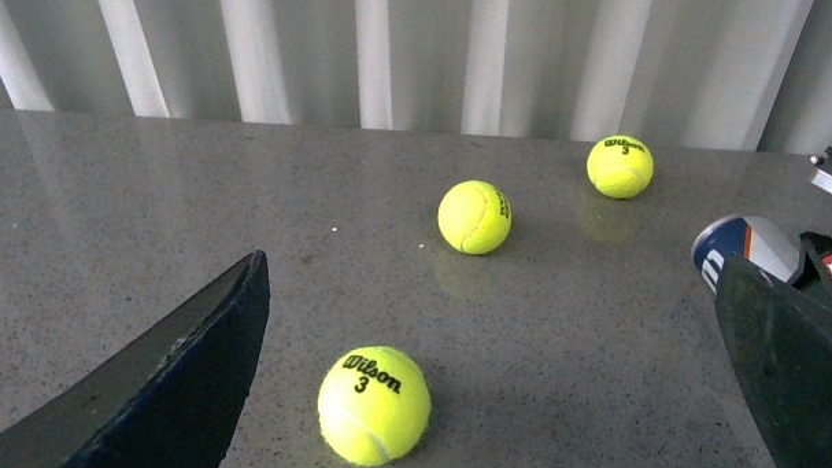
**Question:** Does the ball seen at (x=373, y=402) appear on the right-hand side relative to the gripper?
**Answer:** no

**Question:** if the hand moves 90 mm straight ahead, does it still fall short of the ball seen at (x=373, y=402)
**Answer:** yes

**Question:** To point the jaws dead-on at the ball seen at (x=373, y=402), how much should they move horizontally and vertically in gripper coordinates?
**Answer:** 45 mm left, then 206 mm down

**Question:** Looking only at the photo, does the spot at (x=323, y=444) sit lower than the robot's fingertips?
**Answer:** yes

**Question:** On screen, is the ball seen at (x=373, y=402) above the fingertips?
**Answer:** no

